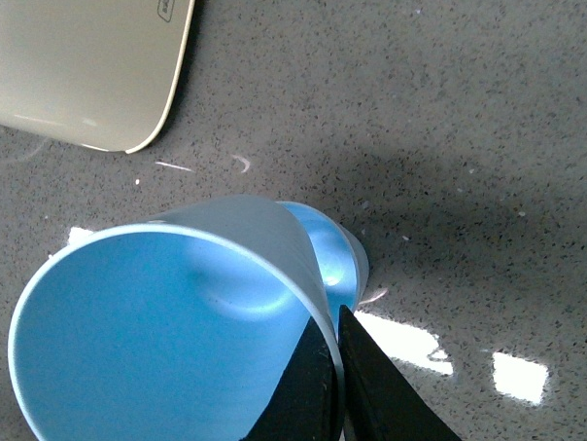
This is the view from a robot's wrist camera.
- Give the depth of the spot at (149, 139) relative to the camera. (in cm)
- 31.0cm.
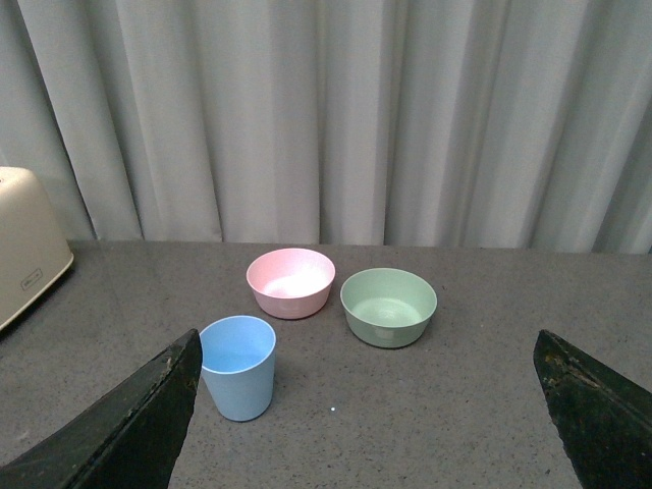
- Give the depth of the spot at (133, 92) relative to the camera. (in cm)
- 58.2cm.
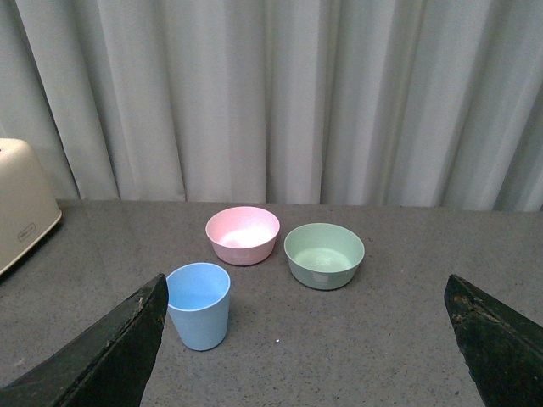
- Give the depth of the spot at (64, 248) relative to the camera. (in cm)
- 57.5cm.
